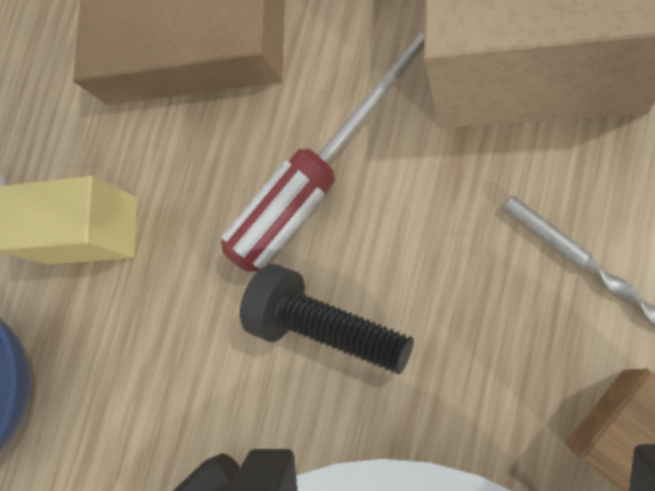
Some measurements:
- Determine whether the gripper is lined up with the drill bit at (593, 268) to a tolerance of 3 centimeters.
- no
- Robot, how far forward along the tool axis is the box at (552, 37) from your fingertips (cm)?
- 7.6 centimeters
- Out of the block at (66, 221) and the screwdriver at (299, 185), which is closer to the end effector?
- the screwdriver
